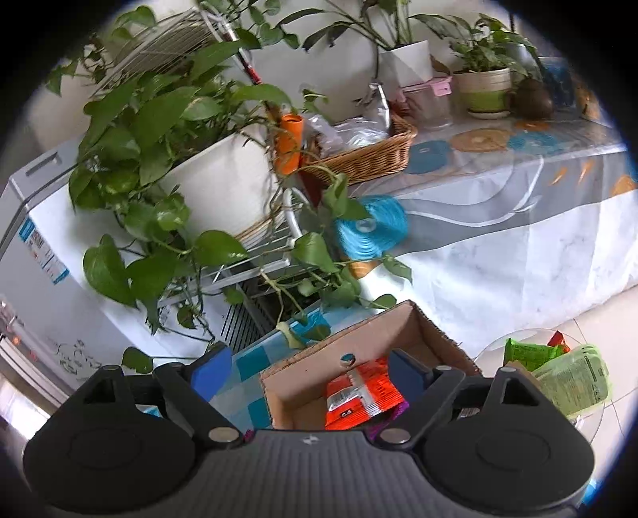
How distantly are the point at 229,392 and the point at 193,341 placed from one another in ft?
0.535

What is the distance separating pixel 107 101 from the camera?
0.238 metres

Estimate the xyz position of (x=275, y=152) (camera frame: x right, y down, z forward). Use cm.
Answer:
(-5.2, -17.7, 41.0)

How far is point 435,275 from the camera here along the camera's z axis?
1.475 ft

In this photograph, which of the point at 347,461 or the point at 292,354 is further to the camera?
the point at 292,354

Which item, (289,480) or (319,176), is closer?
(289,480)

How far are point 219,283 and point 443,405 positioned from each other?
0.341 m

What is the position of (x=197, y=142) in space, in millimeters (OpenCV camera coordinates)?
(-142, -163, 327)

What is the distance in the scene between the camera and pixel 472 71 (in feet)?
1.397

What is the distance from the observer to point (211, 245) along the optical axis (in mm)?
320

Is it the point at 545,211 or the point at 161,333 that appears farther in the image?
the point at 161,333

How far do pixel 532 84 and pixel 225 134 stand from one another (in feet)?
1.921

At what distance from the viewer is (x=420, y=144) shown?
1.618 feet

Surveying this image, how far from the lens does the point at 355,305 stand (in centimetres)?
46.7

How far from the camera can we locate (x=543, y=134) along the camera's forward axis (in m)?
0.354

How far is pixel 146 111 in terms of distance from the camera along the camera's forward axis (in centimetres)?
24.4

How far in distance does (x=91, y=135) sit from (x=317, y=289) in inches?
13.85
